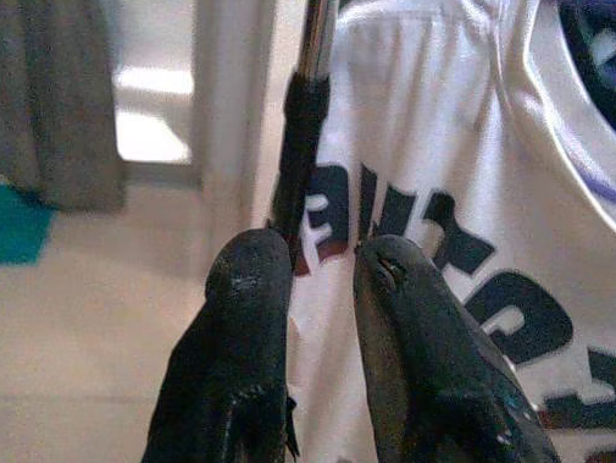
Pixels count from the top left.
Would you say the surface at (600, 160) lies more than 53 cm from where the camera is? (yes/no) No.
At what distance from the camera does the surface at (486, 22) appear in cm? Approximately 29.5 cm.
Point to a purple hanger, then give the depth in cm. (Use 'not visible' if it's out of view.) not visible
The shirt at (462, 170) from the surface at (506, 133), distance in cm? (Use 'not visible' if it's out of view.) Approximately 3.5 cm.
